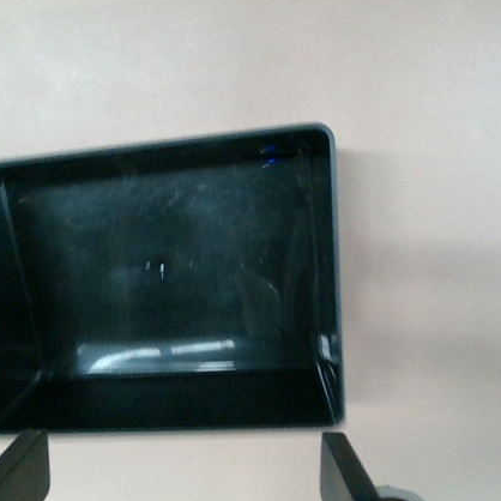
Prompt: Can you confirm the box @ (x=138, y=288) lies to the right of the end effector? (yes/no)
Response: no

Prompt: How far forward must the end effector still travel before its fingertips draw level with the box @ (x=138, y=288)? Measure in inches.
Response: 11.7 in.

